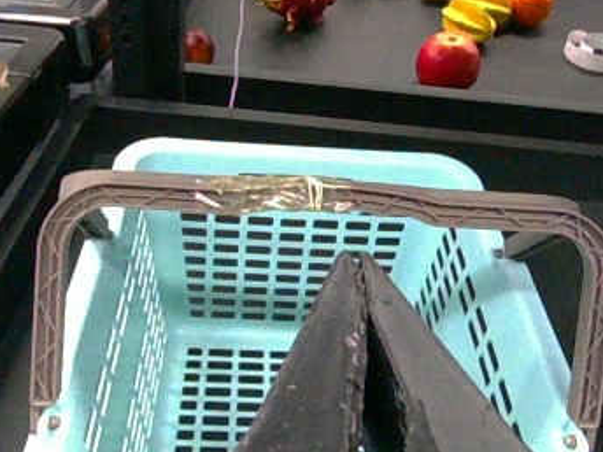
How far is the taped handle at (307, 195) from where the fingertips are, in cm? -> 23.6 cm.
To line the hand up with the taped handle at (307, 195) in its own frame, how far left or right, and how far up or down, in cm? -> Right: 0.4 cm, down: 12.1 cm.
